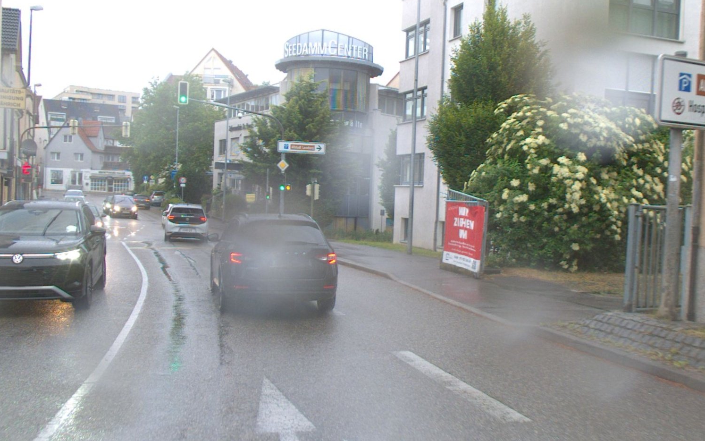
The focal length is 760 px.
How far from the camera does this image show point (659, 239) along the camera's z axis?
510 inches

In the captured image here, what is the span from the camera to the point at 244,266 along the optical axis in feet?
35.0

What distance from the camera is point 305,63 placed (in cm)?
6082

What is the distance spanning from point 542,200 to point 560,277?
264 cm

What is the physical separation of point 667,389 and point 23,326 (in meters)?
9.03

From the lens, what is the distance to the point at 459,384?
7.02 meters

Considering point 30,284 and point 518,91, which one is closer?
point 30,284

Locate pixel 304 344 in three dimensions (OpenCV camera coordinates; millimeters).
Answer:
(-616, 1504, 9718)

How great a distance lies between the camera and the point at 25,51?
38.9m

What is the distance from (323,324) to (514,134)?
12.8m

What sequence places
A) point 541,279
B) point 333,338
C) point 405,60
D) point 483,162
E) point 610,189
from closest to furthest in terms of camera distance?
point 333,338, point 541,279, point 610,189, point 483,162, point 405,60

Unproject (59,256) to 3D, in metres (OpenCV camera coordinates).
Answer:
(-4.60, 0.53, 12.12)

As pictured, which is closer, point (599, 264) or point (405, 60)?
point (599, 264)

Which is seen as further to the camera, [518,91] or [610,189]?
[518,91]

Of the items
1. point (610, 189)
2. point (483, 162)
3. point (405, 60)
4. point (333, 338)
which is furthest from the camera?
point (405, 60)

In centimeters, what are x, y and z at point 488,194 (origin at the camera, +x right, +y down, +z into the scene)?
(371, -67, 2071)

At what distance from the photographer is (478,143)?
23120 millimetres

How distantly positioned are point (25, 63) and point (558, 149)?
34.2 m

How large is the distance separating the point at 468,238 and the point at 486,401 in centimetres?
1251

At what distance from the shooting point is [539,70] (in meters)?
23.3

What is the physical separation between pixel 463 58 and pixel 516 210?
5817 mm

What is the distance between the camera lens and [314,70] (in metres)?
61.0

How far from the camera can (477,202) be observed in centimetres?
2145
